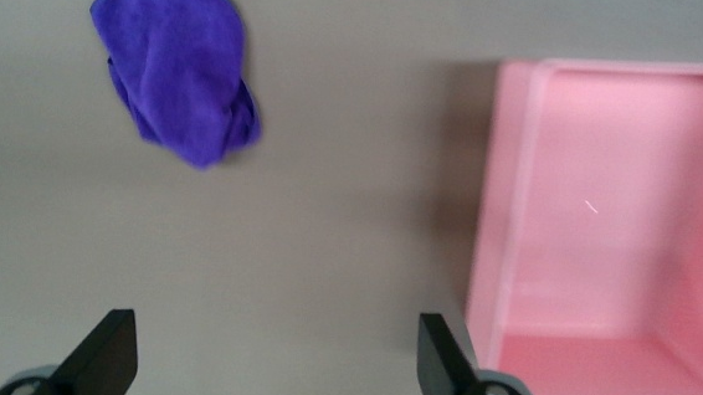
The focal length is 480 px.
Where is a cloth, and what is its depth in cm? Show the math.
Position in the image: (176, 85)
Endpoints: (109, 74), (244, 31)
Apparent size = √((244 - 109)² + (74 - 31)²) = 142 px
True size ≈ 13.8 cm
Depth = focal length · true size / apparent size = 480 · 13.8 / 142 = 46.6 cm
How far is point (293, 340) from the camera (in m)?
0.548
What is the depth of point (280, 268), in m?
0.522
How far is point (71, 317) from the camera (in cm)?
54.4
